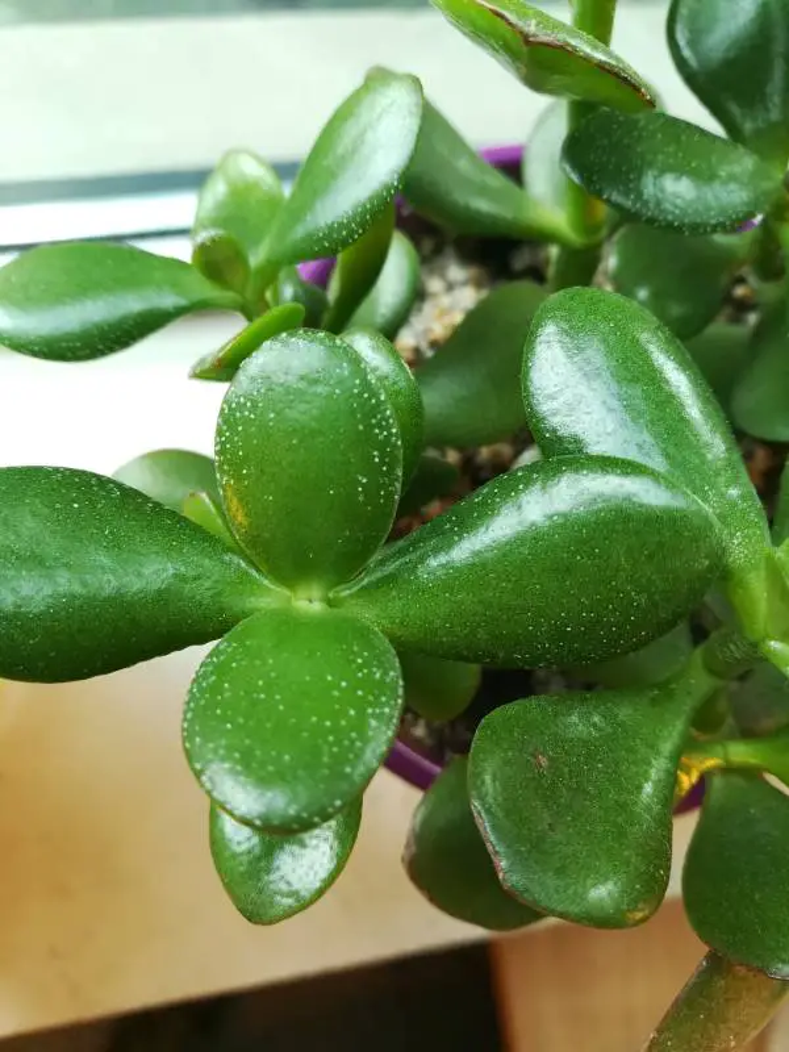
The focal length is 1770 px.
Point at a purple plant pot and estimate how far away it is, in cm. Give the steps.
Position in the image: (404, 751)
Opposite edges: (435, 777), (483, 151)
Span in the image = sqrt((483 - 435)^2 + (777 - 151)^2) = 628 px
Real span ≈ 10.5 cm
Distance from the camera = focal length * real span / span in the image = 1770 * 10.5 / 628 = 29.6 cm
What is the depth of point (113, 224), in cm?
38.9
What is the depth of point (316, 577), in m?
0.22
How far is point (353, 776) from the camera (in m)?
0.20
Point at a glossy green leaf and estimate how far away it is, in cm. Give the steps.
Position in the image: (539, 564)
Opposite edges: (337, 601), (713, 535)
Span in the image = sqrt((713 - 337)^2 + (601 - 535)^2) = 382 px
Real span ≈ 4.7 cm
Distance from the camera = focal length * real span / span in the image = 1770 * 4.7 / 382 = 21.8 cm
